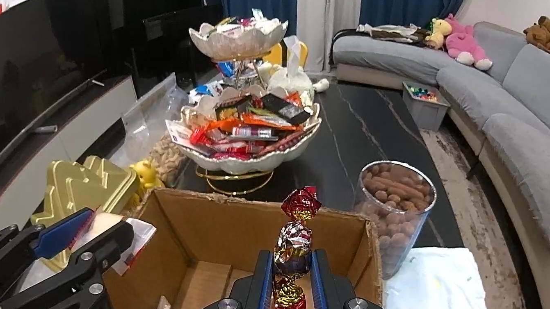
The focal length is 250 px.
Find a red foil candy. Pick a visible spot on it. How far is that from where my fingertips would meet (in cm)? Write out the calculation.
Where the fingertips would meet: pixel (293, 258), depth ≈ 12.9 cm
Red foil candy: pixel (300, 205), depth ≈ 11.9 cm
Ahead = object depth - fingertip depth = 11.9 - 12.9 = -1.0 cm
Right of the fingertips ≈ 0.3 cm
Down from the fingertips ≈ -2.9 cm
Distance = √(ahead² + right² + down²) = √((-1.0)² + 0.3² + (-2.9)²) = 3.1 cm
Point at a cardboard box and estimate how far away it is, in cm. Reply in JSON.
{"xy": [209, 240], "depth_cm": 29.1}
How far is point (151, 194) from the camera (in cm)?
24.0
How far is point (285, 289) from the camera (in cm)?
11.2
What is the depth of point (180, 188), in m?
0.469
